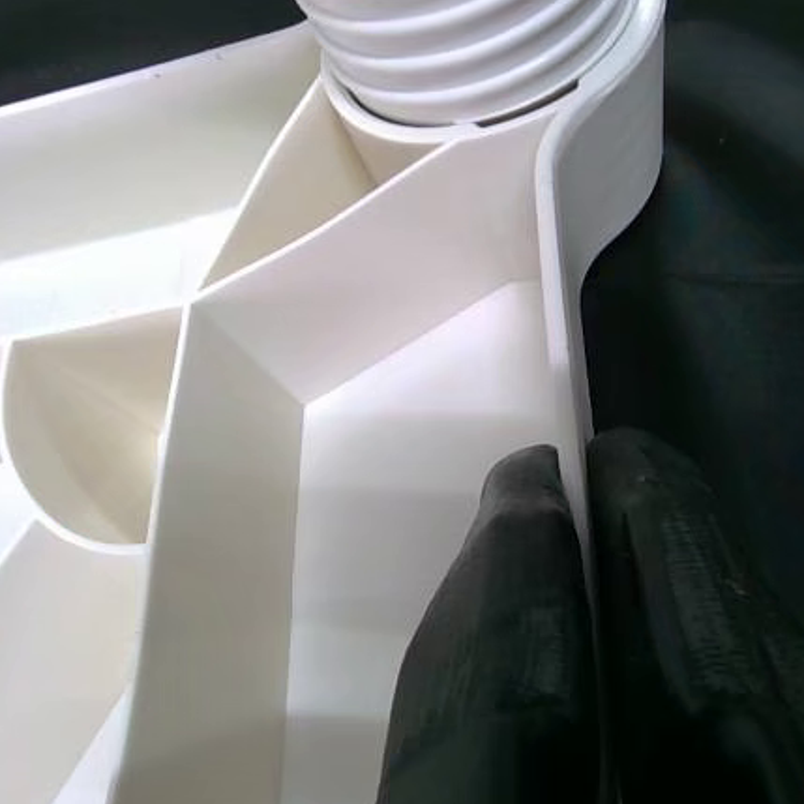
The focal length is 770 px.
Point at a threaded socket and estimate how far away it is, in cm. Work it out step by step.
Location: (475, 51)
Opposite edges: (323, 51), (602, 51)
Size in the image = 602 − 323 = 279 px
True size ≈ 4.3 cm
Distance = focal length × true size / size in the image = 770 × 4.3 / 279 = 11.9 cm
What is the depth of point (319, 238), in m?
0.128
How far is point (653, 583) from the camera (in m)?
0.064
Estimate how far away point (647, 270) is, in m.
0.142
